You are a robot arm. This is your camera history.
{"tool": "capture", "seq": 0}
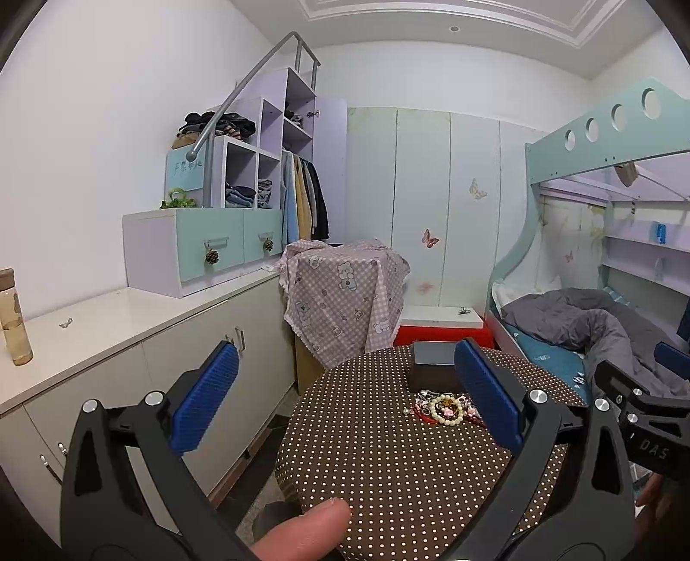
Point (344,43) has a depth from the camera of 1.64 meters.
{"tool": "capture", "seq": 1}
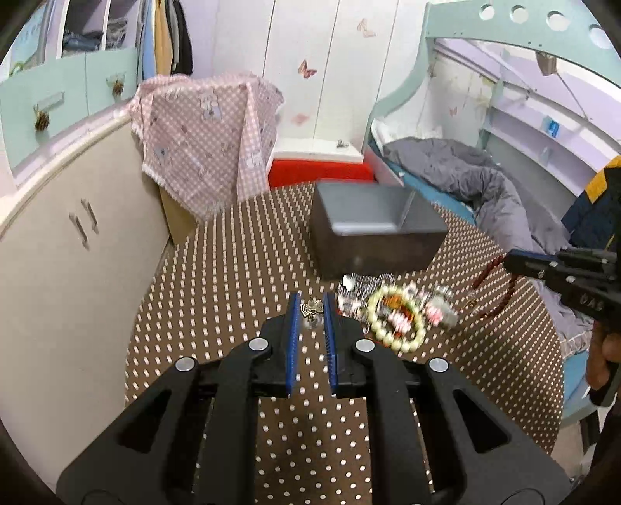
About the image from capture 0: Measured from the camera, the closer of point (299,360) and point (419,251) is point (299,360).
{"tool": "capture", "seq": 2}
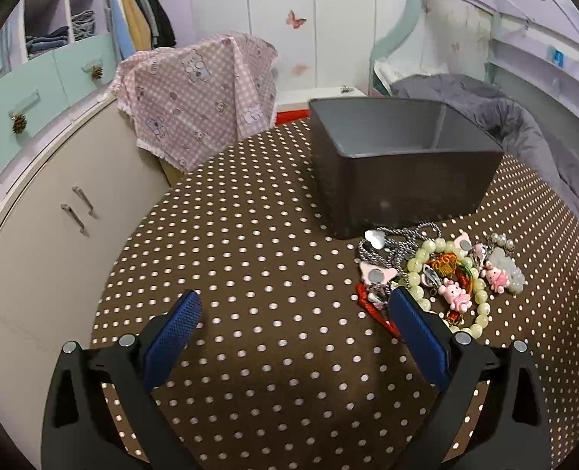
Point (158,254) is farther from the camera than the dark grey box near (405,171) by 0.05 meters.
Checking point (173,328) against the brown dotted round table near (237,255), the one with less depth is point (173,328).
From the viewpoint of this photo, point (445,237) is 0.15 meters away.
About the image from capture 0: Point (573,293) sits 1.29 meters from the camera.
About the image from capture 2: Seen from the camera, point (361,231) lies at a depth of 0.16 meters.
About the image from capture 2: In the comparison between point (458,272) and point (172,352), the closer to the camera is point (172,352).
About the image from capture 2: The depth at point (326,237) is 0.16 meters.
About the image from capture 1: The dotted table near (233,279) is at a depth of 0.24 meters.
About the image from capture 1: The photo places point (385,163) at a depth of 1.37 meters.
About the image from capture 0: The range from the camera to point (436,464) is 0.27 meters.
